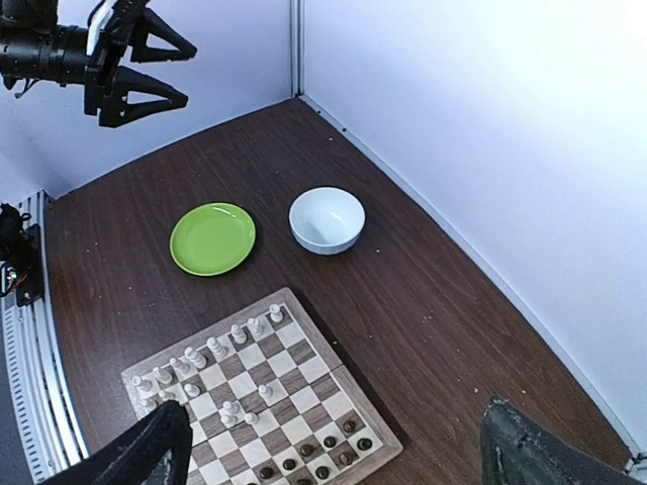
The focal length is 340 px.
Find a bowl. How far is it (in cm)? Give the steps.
Location: (327, 220)
Edge pixels: (288, 220), (365, 220)
Apparent span = 365 − 288 = 77 px
Physical span ≈ 12.0 cm
Distance from the camera = focal length × physical span ÷ apparent span = 340 × 12.0 ÷ 77 = 53.0 cm
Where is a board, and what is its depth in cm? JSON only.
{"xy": [289, 364], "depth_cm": 43.7}
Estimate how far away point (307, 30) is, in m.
0.725
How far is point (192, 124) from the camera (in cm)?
78.7
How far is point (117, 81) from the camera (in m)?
0.227
